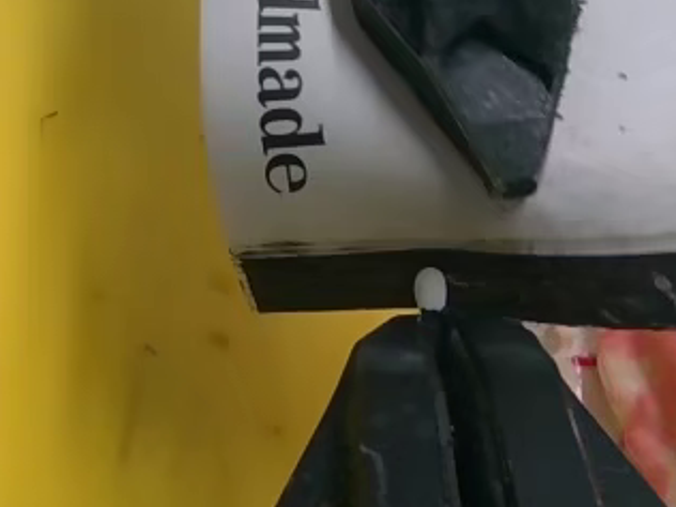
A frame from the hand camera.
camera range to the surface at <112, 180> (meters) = 0.196
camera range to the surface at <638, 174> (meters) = 0.095
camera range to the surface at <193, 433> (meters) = 0.176
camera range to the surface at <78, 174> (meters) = 0.192
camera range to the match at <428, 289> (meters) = 0.101
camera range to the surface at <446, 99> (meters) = 0.094
